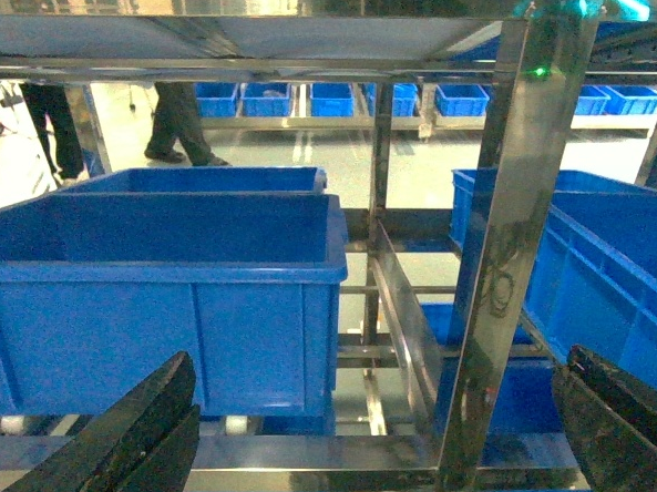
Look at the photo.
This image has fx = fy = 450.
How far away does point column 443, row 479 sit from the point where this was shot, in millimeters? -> Around 409 millimeters.
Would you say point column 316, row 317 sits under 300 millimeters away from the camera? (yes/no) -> No
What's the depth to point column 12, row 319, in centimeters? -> I'd say 42.3 centimeters.
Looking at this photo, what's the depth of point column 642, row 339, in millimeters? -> I'd say 383 millimeters.
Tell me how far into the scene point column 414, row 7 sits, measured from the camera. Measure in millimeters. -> Roughly 226 millimeters.
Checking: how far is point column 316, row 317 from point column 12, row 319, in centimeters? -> It comes to 28.4 centimeters.
